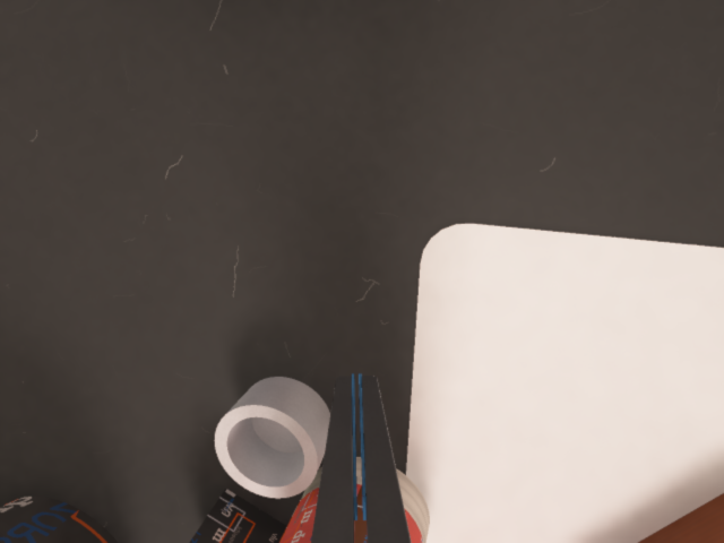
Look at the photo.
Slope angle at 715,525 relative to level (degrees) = 90
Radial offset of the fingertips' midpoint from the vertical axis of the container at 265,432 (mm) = 72
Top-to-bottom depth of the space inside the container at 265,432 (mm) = 19
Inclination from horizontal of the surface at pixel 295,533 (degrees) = 89
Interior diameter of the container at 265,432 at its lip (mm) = 29
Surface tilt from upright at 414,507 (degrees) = 0
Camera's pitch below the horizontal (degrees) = 65
